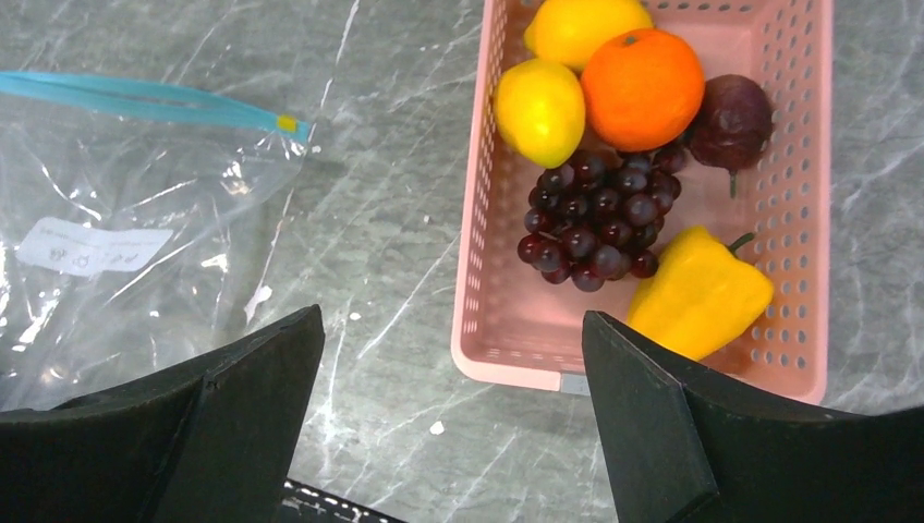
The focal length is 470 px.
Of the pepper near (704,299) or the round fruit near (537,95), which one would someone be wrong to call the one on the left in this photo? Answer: the pepper
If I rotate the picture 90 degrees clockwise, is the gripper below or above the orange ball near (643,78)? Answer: above
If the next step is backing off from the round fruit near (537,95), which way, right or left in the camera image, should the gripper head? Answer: left
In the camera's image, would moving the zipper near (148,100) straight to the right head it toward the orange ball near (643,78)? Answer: yes
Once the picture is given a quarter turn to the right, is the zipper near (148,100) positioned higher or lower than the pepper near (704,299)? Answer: higher
